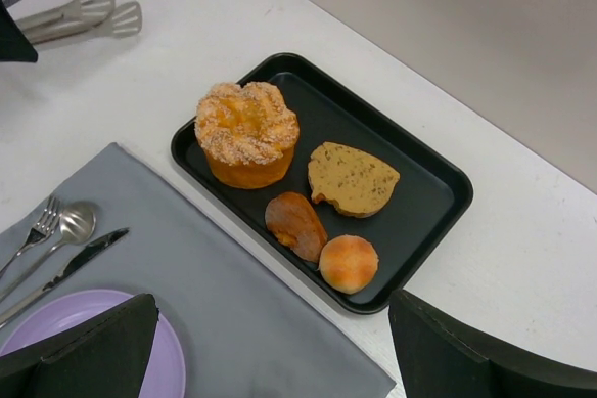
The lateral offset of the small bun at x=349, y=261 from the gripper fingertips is 8 centimeters to the right.
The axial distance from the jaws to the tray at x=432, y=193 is 31 centimeters.
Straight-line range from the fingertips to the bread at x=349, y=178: 38 centimeters.
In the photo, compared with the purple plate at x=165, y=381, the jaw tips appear higher.
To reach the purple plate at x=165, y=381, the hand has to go left.
